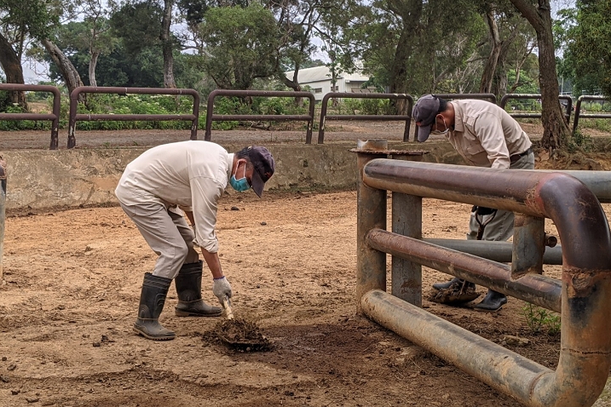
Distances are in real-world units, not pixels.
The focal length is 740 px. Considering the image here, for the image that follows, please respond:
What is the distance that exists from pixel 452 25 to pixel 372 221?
18860mm

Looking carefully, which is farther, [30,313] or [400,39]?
[400,39]

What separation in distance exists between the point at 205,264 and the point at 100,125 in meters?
8.69

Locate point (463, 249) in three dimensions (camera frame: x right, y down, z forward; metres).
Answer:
(0.93, 0.27, 4.38)

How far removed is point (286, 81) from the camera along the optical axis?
84.5 ft

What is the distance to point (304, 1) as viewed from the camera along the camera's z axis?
87.5 ft

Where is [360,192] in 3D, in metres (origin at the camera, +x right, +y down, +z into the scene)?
(0.35, -0.07, 4.62)

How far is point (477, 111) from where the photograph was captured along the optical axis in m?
5.28

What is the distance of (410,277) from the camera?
4543 millimetres

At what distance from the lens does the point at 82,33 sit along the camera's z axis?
4523cm

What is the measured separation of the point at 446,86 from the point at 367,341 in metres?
33.5

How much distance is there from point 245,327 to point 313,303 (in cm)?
115

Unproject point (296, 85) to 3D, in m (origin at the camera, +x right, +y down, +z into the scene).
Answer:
(-0.34, -4.22, 26.50)

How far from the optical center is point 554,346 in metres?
4.26

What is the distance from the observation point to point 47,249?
7263 millimetres

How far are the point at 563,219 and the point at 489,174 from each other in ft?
2.29

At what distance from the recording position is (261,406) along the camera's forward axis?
11.0 feet

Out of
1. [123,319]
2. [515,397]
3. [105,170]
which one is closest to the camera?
[515,397]

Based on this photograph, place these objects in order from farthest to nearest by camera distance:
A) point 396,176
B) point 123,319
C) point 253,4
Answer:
1. point 253,4
2. point 123,319
3. point 396,176

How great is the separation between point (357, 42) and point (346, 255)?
20979 mm

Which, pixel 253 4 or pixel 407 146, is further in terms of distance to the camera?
pixel 253 4

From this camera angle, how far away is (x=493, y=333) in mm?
4542

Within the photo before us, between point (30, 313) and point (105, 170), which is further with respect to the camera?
point (105, 170)
